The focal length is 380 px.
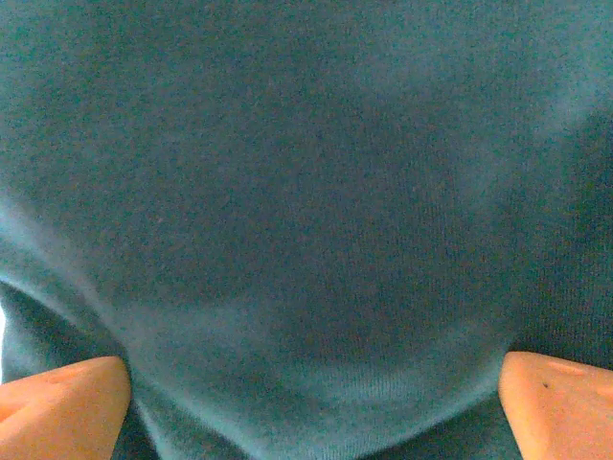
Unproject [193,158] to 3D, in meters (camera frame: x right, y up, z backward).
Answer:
(-0.029, 0.018, -0.093)

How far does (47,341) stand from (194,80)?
0.263 feet

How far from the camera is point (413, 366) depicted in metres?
0.09

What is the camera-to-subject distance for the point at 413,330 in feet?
0.30

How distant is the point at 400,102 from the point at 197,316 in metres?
0.07

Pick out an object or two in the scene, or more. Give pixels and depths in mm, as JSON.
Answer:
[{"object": "teal-green t-shirt", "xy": [306, 193], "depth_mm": 91}]

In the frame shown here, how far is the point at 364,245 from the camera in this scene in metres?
0.09

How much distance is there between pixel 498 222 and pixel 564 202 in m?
0.02

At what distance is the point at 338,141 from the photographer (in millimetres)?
90

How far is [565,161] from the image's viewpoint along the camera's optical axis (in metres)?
0.09

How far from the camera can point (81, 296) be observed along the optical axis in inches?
3.85

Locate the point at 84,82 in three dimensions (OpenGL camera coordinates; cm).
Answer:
(-5.8, 3.8, -9.5)

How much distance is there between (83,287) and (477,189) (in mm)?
102

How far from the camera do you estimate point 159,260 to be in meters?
0.09

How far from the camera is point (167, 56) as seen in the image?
93mm
